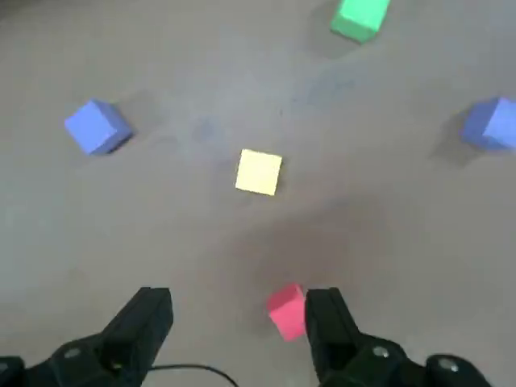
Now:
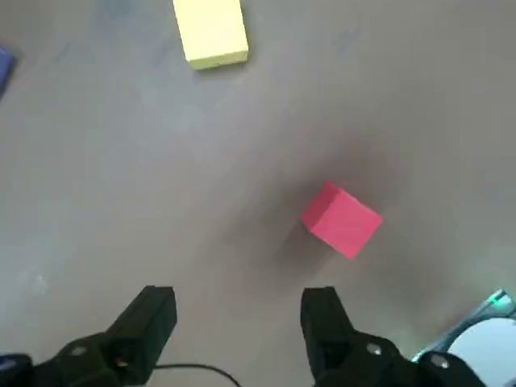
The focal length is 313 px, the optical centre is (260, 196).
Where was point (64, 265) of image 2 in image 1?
[99, 266]
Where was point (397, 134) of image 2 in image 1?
[350, 272]
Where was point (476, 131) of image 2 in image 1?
[401, 291]
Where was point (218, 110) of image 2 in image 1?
[242, 212]
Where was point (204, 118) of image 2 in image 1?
[231, 213]
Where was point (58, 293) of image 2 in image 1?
[86, 282]
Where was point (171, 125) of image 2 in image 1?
[209, 209]
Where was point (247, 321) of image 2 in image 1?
[202, 353]
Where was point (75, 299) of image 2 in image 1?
[95, 290]
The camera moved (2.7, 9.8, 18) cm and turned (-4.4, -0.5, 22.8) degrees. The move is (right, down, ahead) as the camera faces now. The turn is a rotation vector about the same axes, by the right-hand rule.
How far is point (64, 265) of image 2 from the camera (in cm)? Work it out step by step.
Same point in image 1: (99, 266)
Lens distortion: small
Without the rotation = (99, 266) rotated by (4.4, 0.5, -22.8) degrees = (140, 296)
Shift in x = 140 − 64 = 76 px
Pixels from centre = 140 − 260 = -120 px
Depth = (focal length × move right − pixels from centre × move ahead) ÷ shift = (313 × 2.7 − (-120) × 18) ÷ 76 = (845.1 − (-2160)) ÷ 76 = 3005.1 ÷ 76 = 39.5 cm
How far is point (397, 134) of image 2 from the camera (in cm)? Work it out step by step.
Same point in image 1: (350, 272)
Lens distortion: small
Without the rotation = (350, 272) rotated by (4.4, 0.5, -22.8) degrees = (369, 207)
Shift in y = 207 − 134 = 73 px
Pixels from centre = 207 − 196 = 11 px
Depth = (focal length × move down − pixels from centre × move ahead) ÷ shift = (313 × 9.8 − 11 × 18) ÷ 73 = (3067.4 − 198) ÷ 73 = 2869.4 ÷ 73 = 39.3 cm
